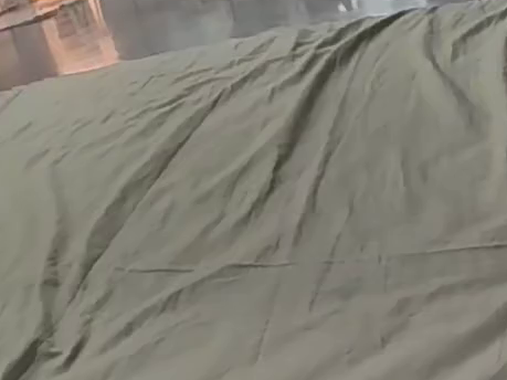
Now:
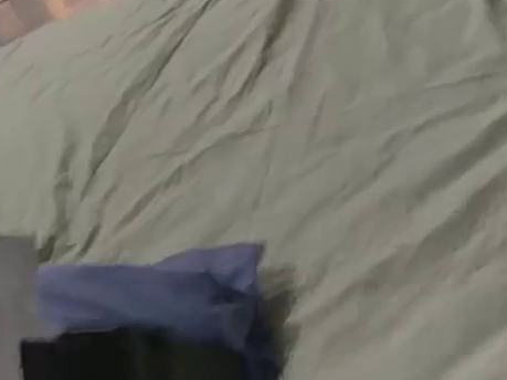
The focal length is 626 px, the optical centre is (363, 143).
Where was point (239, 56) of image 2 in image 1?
[248, 171]
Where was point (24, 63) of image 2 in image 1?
[23, 118]
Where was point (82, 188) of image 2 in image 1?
[71, 289]
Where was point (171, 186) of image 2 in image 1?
[168, 309]
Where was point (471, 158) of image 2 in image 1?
[482, 340]
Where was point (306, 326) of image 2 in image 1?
out of view
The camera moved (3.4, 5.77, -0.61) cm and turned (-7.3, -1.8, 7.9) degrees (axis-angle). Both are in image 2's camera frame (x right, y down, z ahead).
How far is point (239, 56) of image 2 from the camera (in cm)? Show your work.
Match in image 1: (248, 171)
Lens distortion: small
Without the rotation = (248, 171) rotated by (7.3, 1.8, -7.9) degrees = (268, 106)
Shift in y = 106 - 56 = 50 px
Pixels from centre = 106 - 143 = -37 px
Depth = (focal length · move down - pixels from centre · move ahead) / shift = (626 · 5.77 - (-37) · (-0.61)) / 50 = (3612.02 - 22.57) / 50 = 3589.45 / 50 = 71.8 cm
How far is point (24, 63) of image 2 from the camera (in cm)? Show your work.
Match in image 1: (23, 118)
Lens distortion: too large to triangulate
Estimated depth ≈ 112.8 cm
